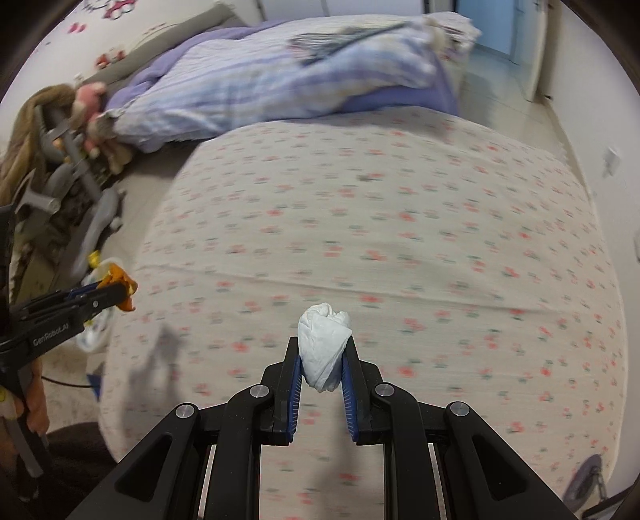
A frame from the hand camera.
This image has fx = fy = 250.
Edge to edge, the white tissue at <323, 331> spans 2.0 centimetres.
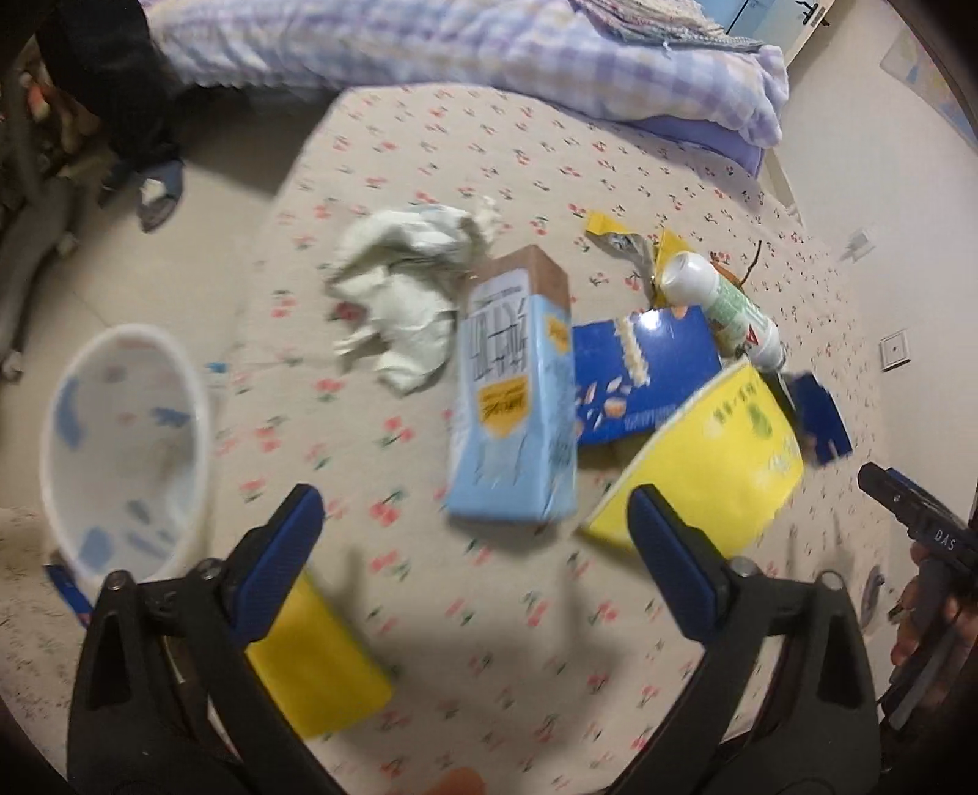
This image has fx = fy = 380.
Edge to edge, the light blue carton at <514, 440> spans 4.9 centimetres.
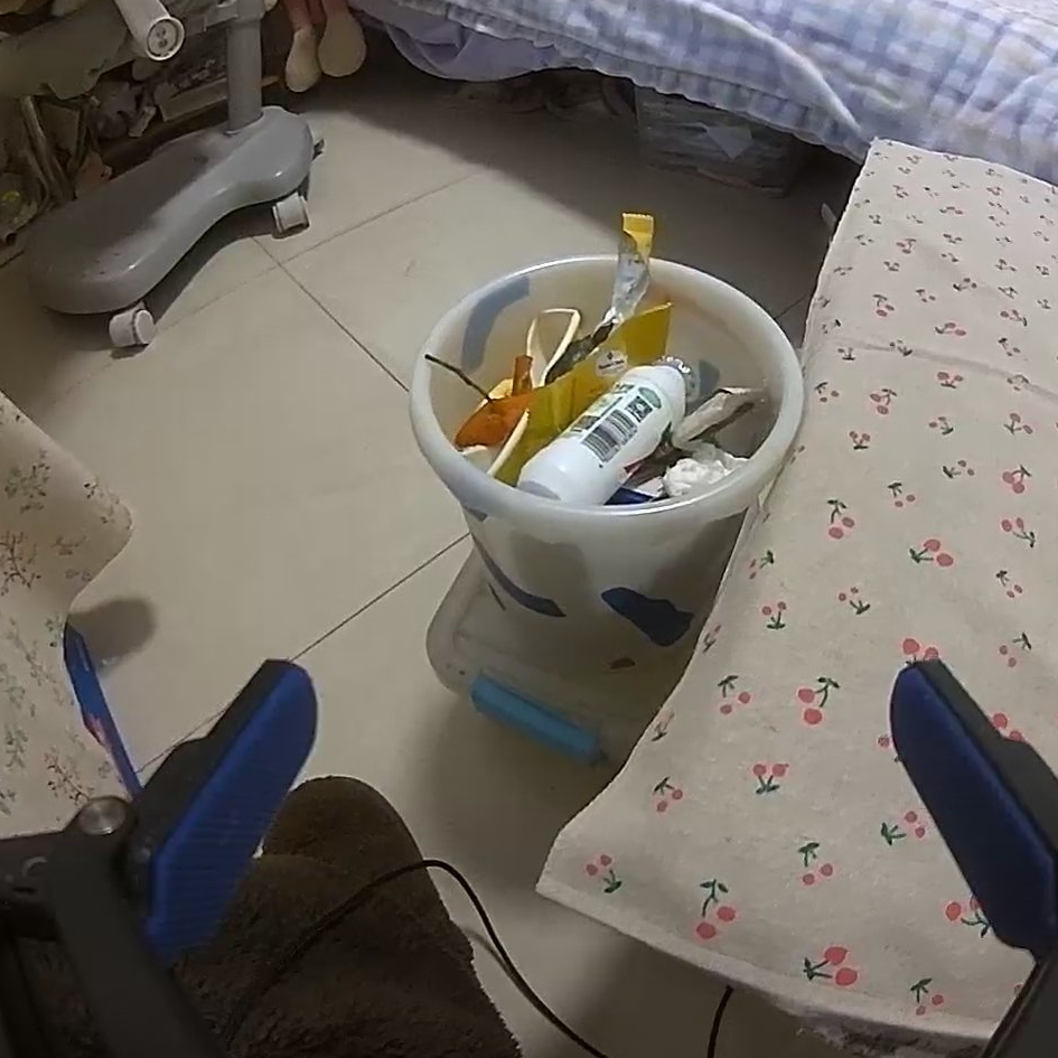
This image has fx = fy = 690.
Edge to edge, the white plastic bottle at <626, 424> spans 3.3 centimetres.
